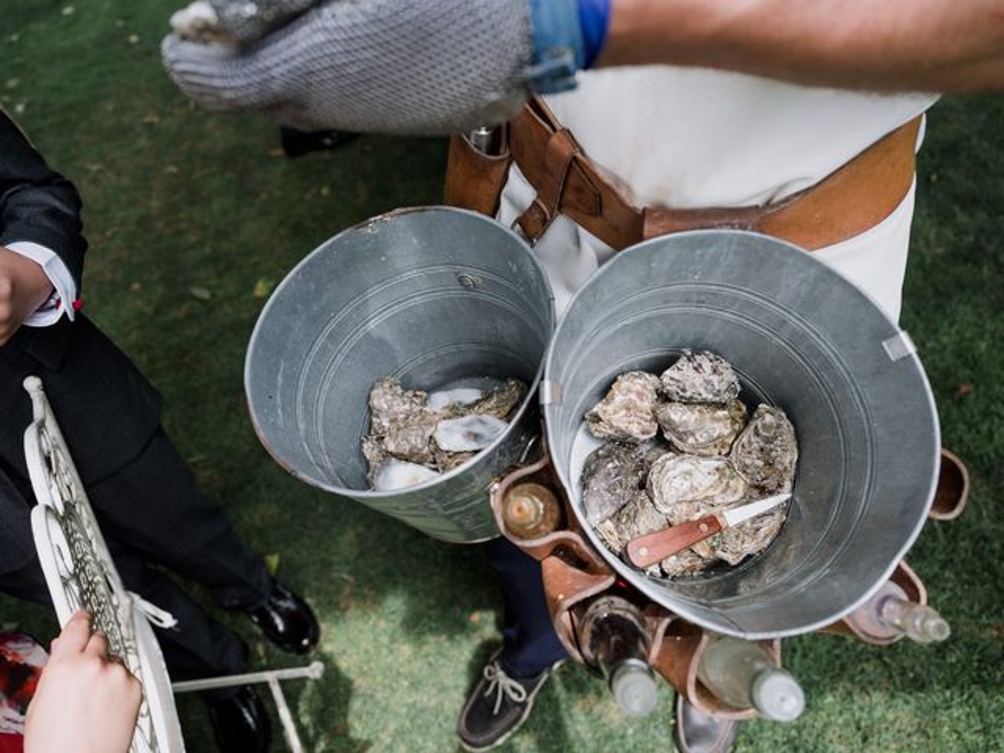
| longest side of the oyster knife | 15.1 cm. |
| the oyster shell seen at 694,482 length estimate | 8.8 cm. |
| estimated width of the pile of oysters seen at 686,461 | 20.3 cm. |
